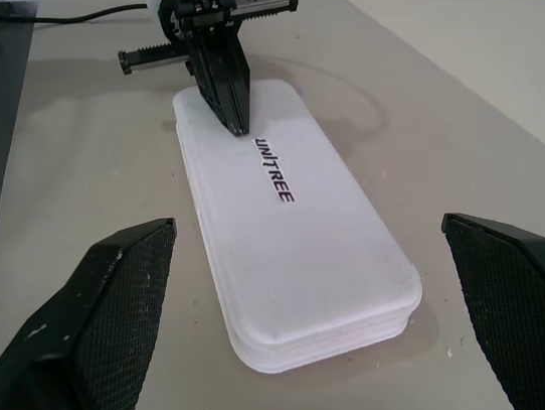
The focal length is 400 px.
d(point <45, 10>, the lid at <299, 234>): 41.8 cm.
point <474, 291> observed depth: 8.8 cm.
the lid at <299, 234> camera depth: 19.6 cm.
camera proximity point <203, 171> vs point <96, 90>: Point <203, 171>.
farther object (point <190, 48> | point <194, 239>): Point <190, 48>.
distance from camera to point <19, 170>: 25.5 cm.
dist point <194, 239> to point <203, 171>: 3.8 cm.
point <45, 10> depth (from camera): 43.0 cm.
